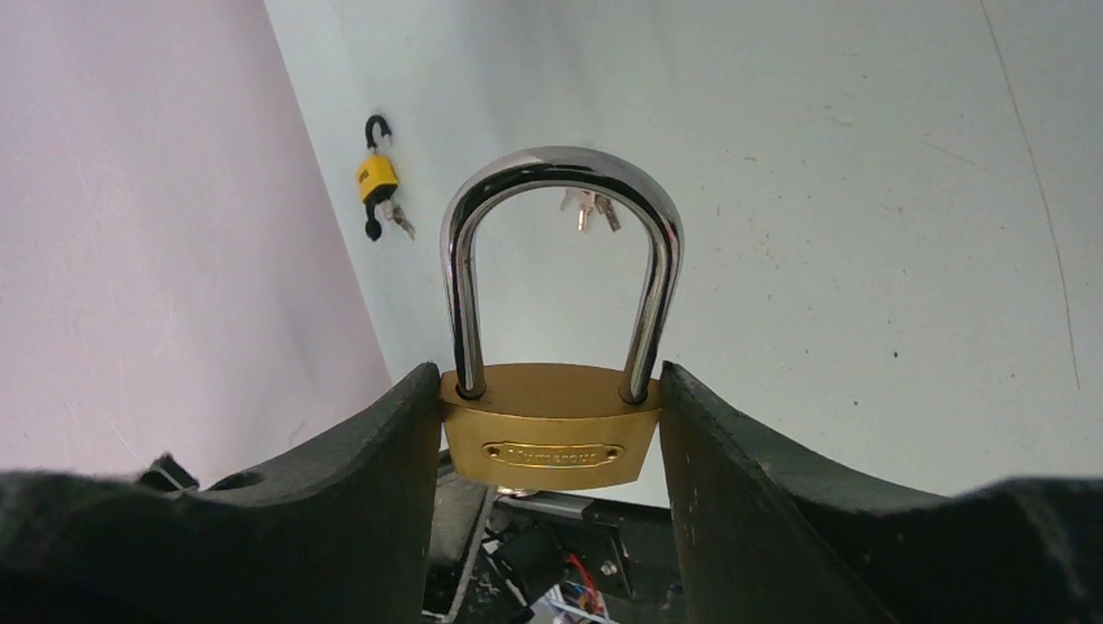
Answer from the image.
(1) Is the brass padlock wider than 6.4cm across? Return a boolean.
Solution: False
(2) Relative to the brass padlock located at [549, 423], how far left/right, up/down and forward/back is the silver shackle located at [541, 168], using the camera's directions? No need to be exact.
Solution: 0cm left, 6cm up, 3cm back.
